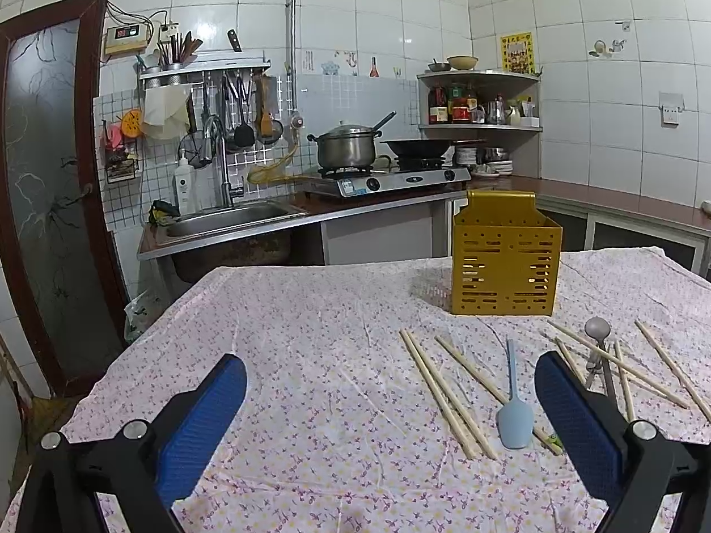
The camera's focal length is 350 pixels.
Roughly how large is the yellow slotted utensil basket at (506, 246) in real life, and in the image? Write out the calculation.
Actual size: about 18.3 cm
Edge pixels: (506, 315), (507, 191)
Size in pixels = sqrt((507 - 506)^2 + (315 - 191)^2) = 124 px
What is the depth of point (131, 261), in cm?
126.0
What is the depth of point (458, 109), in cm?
188.5
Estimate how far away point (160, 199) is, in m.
1.24
